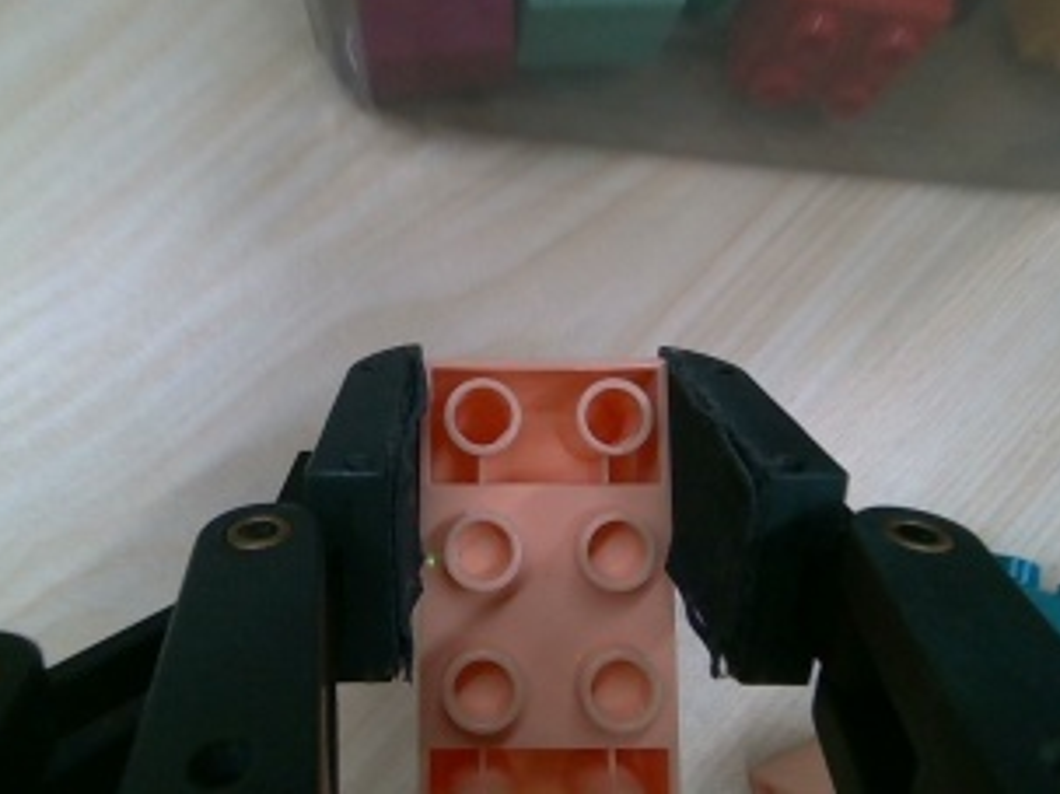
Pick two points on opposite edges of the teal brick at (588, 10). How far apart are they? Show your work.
Actual size ≈ 2.5 cm
Endpoints: (523, 10), (676, 10)
Apparent size = 676 - 523 = 153 px
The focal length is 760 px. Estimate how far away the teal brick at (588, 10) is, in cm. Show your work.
Distance = focal length * actual size / apparent size = 760 * 2.5 / 153 = 12.4 cm
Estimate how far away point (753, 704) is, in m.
0.141
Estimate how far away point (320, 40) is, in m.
0.150
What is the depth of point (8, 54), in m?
0.160
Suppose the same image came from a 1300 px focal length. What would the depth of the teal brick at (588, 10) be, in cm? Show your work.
Distance = focal length * actual size / apparent size = 1300 * 2.5 / 153 = 21.2 cm
